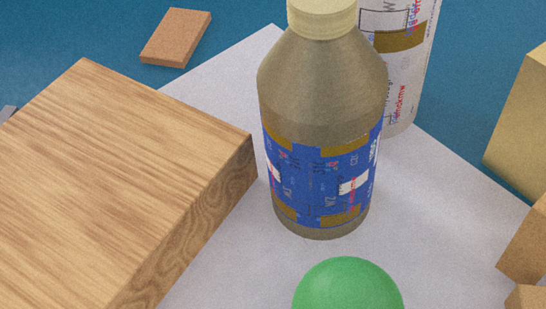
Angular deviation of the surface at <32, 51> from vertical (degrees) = 90
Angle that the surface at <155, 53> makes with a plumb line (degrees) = 90
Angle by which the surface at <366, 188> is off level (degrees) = 90
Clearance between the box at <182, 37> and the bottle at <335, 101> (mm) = 134
